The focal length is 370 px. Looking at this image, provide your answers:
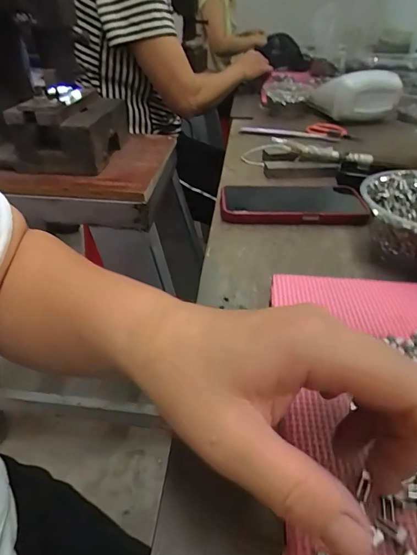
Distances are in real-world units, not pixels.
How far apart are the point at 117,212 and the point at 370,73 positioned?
23.80 inches

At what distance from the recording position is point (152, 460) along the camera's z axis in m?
0.892

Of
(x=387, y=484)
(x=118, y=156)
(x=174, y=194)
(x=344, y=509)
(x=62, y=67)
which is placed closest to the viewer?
(x=344, y=509)

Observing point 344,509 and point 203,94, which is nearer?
point 344,509

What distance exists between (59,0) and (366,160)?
19.56 inches

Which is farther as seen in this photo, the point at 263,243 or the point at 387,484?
the point at 263,243

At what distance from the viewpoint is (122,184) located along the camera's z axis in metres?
0.580

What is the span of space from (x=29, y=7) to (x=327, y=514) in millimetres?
650

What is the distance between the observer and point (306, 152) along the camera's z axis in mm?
529

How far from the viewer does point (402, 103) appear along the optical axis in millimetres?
840

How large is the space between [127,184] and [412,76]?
78.9 centimetres

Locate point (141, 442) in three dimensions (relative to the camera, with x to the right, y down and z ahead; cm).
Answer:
(-17.2, 42.5, 93.9)

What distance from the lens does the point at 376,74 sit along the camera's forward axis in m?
0.758

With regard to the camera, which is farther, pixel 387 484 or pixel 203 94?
pixel 203 94

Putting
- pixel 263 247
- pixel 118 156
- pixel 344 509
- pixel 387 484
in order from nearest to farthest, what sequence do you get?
pixel 344 509
pixel 387 484
pixel 263 247
pixel 118 156

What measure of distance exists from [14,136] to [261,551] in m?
0.655

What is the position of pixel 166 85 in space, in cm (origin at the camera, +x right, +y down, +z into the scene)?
(-9.7, -44.3, 84.1)

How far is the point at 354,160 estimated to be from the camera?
52.8 cm

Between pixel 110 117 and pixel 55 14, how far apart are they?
6.01 inches

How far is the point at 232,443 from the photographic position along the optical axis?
0.416 feet

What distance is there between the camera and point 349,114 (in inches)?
29.78

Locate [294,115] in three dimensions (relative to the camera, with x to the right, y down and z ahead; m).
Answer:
(0.189, -0.358, 0.803)

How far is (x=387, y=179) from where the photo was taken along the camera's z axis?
0.358 m
